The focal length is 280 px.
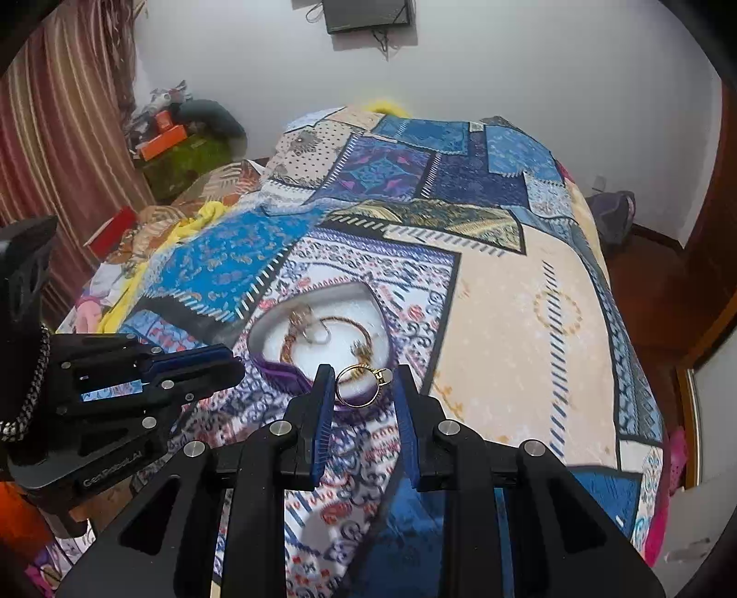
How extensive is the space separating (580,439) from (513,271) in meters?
0.176

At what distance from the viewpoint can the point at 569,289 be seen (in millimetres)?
232

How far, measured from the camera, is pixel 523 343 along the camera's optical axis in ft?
0.658

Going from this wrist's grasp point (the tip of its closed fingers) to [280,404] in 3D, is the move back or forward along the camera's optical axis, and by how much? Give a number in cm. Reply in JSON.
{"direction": "forward", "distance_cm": 5.3}

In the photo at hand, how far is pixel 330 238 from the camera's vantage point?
0.985ft

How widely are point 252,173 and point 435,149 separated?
0.709m

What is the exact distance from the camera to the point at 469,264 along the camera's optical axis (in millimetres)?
265

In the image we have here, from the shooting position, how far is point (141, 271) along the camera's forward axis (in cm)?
44.9

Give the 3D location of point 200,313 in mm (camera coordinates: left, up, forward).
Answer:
(162, -9, 258)

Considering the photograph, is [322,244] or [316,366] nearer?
[316,366]

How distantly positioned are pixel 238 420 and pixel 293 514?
7.8 centimetres

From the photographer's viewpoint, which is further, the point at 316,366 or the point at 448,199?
the point at 448,199

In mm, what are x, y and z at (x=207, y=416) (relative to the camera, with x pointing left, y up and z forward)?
(114, -85, 182)

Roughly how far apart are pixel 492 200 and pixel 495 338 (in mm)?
356

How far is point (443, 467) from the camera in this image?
66 millimetres

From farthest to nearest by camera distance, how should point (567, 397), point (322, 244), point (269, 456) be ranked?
point (322, 244)
point (567, 397)
point (269, 456)

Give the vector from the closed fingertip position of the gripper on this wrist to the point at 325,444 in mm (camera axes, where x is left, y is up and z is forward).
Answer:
(12, -8, -48)

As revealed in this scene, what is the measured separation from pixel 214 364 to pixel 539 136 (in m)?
1.576

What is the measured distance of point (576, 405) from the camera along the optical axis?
0.154 meters

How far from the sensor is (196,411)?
192 mm

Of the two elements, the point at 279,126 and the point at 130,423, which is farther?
the point at 279,126

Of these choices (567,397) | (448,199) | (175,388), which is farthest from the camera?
(448,199)

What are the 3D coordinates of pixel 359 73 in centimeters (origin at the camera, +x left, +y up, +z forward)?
(-0.6, 114.3, 106.4)

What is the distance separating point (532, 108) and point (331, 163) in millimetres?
1148

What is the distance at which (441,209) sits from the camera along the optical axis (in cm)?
34.3

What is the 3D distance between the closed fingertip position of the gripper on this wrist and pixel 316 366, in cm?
5.9

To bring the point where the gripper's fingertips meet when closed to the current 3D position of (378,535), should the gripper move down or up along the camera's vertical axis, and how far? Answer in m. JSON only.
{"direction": "down", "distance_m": 0.083}
